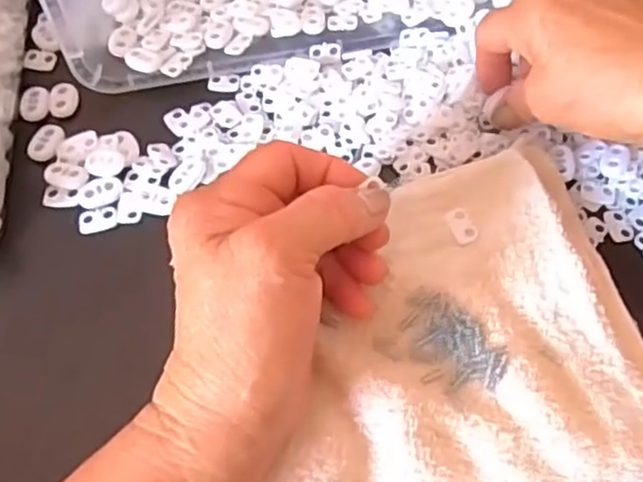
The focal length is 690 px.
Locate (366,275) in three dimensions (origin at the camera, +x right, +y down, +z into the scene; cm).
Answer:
(2.1, 1.5, 30.9)

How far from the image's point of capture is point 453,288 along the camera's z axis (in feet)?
1.046

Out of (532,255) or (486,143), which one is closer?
(532,255)

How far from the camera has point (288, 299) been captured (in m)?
0.244

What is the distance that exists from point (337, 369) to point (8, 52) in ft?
0.868

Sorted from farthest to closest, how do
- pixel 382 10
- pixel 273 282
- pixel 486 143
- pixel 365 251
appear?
pixel 382 10, pixel 486 143, pixel 365 251, pixel 273 282

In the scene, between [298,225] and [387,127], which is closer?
[298,225]

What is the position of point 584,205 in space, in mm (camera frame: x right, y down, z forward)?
(139, -18, 350)

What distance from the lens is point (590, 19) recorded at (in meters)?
0.279

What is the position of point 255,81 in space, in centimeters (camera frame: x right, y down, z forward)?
(-3.9, -9.3, 40.3)

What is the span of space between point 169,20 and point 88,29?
5.3 cm

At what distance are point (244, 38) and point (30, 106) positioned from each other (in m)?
0.124

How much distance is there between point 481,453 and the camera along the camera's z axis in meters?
0.277

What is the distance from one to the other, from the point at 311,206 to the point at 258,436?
0.083 meters

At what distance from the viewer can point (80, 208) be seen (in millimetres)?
372

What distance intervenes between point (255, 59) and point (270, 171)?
15.3cm

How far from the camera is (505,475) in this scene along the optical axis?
27.1cm

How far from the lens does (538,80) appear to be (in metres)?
0.297

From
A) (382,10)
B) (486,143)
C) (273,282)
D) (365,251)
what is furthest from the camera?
(382,10)

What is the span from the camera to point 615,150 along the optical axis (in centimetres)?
35.7

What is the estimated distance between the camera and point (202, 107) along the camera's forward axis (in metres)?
0.396

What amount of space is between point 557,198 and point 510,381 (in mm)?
100

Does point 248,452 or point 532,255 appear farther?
point 532,255
